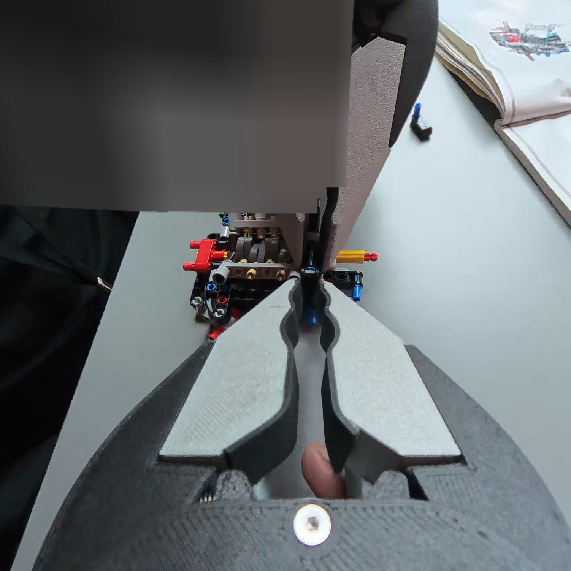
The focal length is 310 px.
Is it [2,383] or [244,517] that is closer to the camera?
[244,517]

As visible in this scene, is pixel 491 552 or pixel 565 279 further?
pixel 565 279

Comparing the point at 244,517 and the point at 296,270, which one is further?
the point at 296,270

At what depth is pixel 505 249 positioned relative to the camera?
7.05 inches

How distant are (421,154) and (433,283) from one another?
0.114 m

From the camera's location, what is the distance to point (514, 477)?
2.09 inches

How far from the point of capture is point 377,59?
13.8 centimetres

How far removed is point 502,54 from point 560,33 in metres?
0.072

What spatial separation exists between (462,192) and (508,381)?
0.131m

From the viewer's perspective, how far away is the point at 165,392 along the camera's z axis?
0.079 metres

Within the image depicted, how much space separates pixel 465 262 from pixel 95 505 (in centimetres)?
19.8

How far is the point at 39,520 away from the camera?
5.99 inches

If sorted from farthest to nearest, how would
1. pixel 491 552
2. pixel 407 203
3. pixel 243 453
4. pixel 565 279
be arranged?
pixel 407 203
pixel 565 279
pixel 243 453
pixel 491 552

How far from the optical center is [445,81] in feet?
0.905

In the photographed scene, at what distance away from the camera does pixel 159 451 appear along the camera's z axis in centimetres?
6.4

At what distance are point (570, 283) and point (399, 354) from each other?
14.7cm

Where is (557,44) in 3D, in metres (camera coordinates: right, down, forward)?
(0.233, -0.201, 0.261)

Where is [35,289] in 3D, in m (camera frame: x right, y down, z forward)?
(-0.177, 0.006, 0.238)

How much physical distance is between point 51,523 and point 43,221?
0.664 feet

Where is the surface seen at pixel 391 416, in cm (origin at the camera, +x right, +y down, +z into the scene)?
(2.6, 3.2, 6.8)

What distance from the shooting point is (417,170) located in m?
0.227

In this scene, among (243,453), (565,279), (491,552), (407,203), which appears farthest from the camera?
(407,203)

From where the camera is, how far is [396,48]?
137 mm
